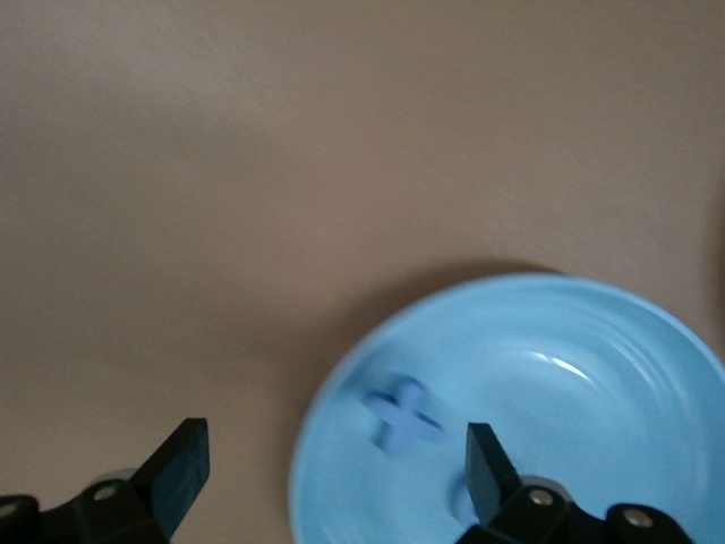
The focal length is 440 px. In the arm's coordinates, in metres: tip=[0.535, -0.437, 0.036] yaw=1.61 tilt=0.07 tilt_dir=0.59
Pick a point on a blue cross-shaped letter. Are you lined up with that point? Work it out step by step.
Blue cross-shaped letter: pixel (402, 414)
Going straight down, the gripper lands at: (340, 401)
Error right in the image ≈ 0.029 m
Error up in the image ≈ -0.007 m
Image right, in the arm's axes = (cos(yaw), sin(yaw)) = (cos(1.61), sin(1.61)) = (-0.039, 0.999)
Image up, in the arm's axes = (-sin(yaw), cos(yaw)) = (-0.999, -0.039)
Move = error right * image right + error up * image up = 0.029 * (-0.039, 0.999) + (-0.007) * (-0.999, -0.039) = (0.006, 0.029) m
Target = tip + move = (0.535, -0.437) + (0.006, 0.029) = (0.541, -0.408) m
Distance to move = sqrt(0.006^2 + 0.029^2) = 0.030 m
Lined up (within 0.02 m)? 0.030 >= 0.02, so no
